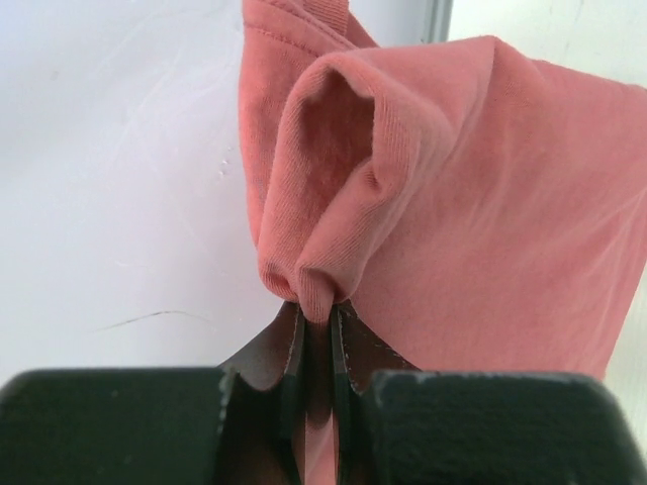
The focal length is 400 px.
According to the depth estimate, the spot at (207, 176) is 386 mm from the camera.
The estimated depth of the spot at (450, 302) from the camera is 178 mm.
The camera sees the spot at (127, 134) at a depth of 335 mm.
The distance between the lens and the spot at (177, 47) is 349 mm.
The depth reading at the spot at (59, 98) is 301 mm.
